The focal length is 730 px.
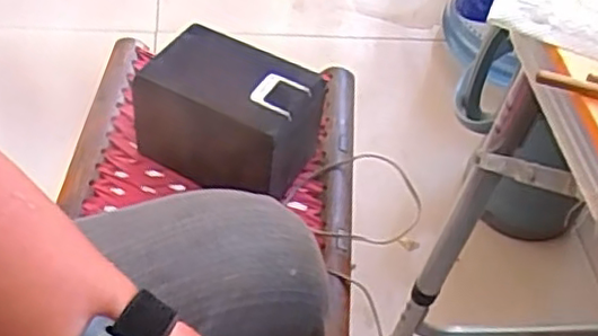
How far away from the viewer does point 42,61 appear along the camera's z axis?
3.898ft

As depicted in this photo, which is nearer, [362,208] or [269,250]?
[269,250]

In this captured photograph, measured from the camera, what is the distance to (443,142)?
112.6 cm

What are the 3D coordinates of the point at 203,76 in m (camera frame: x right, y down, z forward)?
(-0.081, -0.078, 0.611)

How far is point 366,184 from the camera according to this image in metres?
0.99

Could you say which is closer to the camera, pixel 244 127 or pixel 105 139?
pixel 244 127

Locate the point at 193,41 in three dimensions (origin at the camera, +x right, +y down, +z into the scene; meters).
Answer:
(-0.093, -0.112, 0.634)

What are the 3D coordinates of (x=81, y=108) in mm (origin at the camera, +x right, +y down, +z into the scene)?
(-363, -99, 1194)

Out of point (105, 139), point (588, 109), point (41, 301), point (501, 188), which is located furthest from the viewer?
point (501, 188)

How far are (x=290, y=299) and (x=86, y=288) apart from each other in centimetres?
14.4

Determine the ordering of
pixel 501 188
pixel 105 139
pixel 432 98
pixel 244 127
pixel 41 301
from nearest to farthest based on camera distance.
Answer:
pixel 41 301
pixel 244 127
pixel 105 139
pixel 501 188
pixel 432 98

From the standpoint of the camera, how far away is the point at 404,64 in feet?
3.94

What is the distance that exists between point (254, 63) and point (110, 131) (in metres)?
0.16

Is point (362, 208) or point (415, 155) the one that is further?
point (415, 155)

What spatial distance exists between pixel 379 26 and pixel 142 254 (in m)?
0.91

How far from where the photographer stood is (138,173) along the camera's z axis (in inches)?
25.42

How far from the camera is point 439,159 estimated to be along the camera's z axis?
1135mm

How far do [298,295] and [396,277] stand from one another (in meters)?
0.64

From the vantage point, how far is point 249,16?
4.499 feet

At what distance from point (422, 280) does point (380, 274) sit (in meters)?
0.30

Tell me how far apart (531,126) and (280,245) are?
0.23 m

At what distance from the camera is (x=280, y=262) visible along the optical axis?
1.338 ft

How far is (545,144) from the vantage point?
54.3 cm
